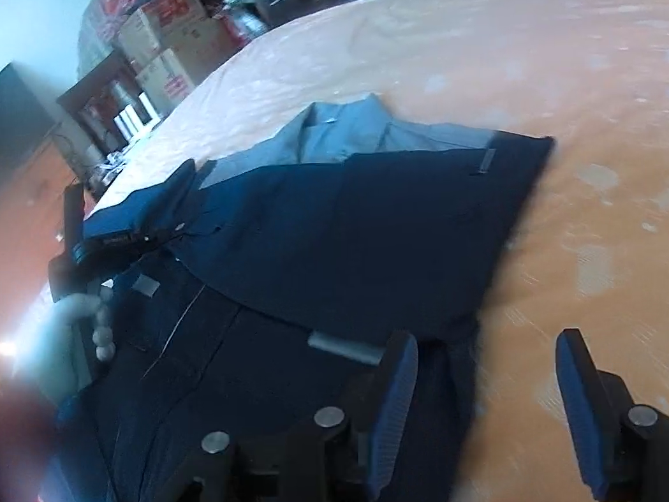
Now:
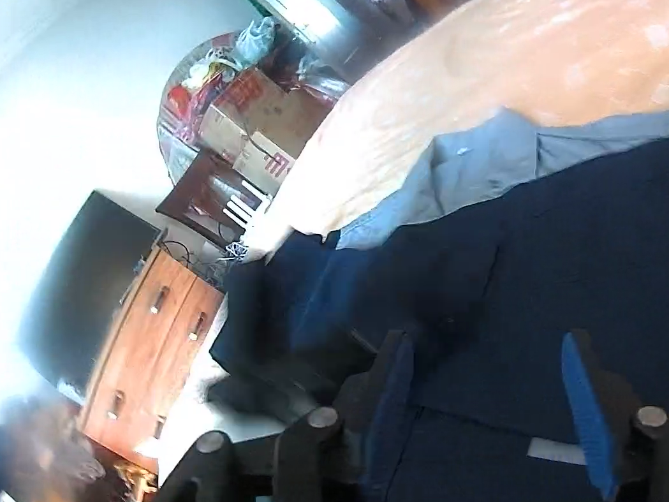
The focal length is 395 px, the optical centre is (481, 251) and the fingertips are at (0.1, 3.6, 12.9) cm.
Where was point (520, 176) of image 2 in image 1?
[363, 149]
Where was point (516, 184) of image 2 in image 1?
[358, 157]
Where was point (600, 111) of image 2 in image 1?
[439, 117]
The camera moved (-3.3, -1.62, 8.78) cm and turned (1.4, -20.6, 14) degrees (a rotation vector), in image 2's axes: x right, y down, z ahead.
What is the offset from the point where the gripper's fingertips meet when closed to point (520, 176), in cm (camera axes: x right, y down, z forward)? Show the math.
Match in image 1: (363, 149)
Lens distortion: too large to triangulate
Depth by eye ≈ 33.0 cm
Right of the camera = (x − centre x) × depth / focal length = (520 − 481) × 33.0 / 395 = 3.3 cm
Down from the camera = (y − centre y) × depth / focal length = (176 − 251) × 33.0 / 395 = -6.3 cm
Offset = (right, down, depth) − fingertips = (3.3, -6.3, 33.0) − (0.1, 3.6, 12.9) = (3.2, -9.9, 20.1) cm
Would the fingertips close on that exact spot? no
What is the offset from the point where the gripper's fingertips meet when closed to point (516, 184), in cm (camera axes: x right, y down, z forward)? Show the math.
Match in image 1: (358, 157)
Lens distortion: too large to triangulate
Depth by eye ≈ 32.8 cm
Right of the camera = (x − centre x) × depth / focal length = (516 − 481) × 32.8 / 395 = 2.9 cm
Down from the camera = (y − centre y) × depth / focal length = (184 − 251) × 32.8 / 395 = -5.6 cm
Offset = (right, down, depth) − fingertips = (2.9, -5.6, 32.8) − (0.1, 3.6, 12.9) = (2.8, -9.2, 19.9) cm
Would the fingertips close on that exact spot? no
